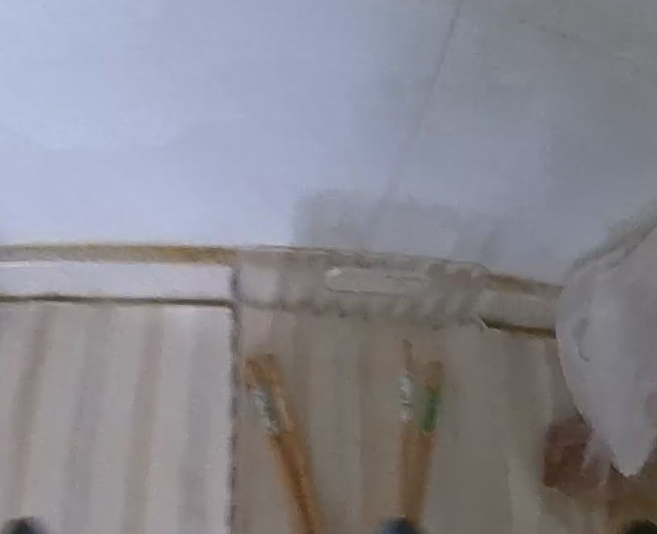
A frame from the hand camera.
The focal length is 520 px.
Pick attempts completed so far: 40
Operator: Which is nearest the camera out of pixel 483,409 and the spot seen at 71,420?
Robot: the spot seen at 71,420
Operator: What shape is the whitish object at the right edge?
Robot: It is rounded and tapers to a point at the bottom.
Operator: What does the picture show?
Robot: A blurry view shows thin brown sticks with green and pale markings on a striped beige surface, below a pale blue-grey area, with a whitish object at the right.
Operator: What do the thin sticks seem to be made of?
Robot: They seem to be made of wood.
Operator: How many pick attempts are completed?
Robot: 40 pick attempts have been completed.
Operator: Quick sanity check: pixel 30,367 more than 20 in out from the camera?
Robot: nope
